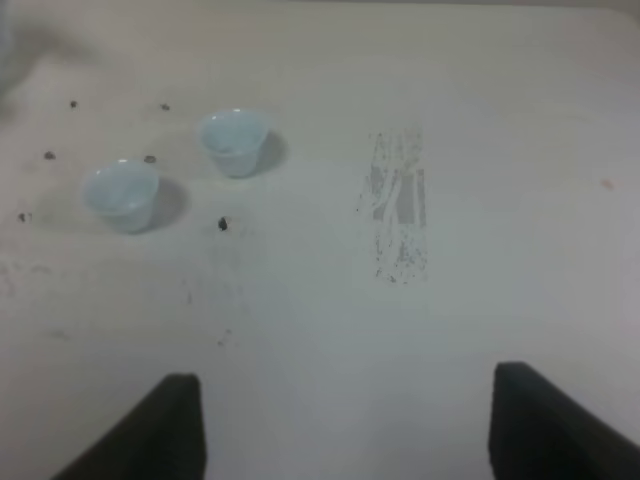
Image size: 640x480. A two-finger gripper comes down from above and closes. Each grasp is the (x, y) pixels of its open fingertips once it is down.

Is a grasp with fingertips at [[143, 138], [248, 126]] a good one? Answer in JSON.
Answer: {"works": false, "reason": "slips"}

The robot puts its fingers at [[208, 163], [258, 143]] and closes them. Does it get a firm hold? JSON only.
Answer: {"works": false, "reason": "too_narrow"}

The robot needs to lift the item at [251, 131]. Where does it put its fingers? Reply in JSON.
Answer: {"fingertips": [[188, 173], [276, 133]]}

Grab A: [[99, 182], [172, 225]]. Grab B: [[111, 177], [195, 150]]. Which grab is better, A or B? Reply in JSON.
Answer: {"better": "A", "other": "slips"}

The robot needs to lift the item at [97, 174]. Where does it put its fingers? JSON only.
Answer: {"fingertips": [[75, 226], [178, 195]]}

